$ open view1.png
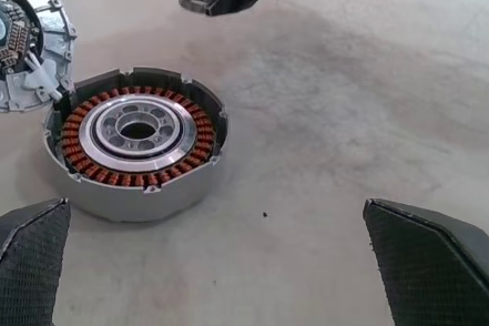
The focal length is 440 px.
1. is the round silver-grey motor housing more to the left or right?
left
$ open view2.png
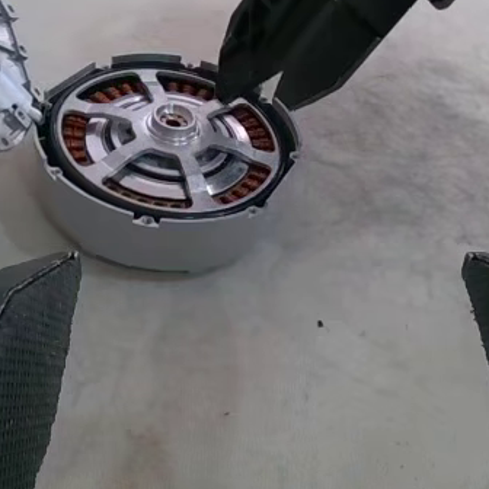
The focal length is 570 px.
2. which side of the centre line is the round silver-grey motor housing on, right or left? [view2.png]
left
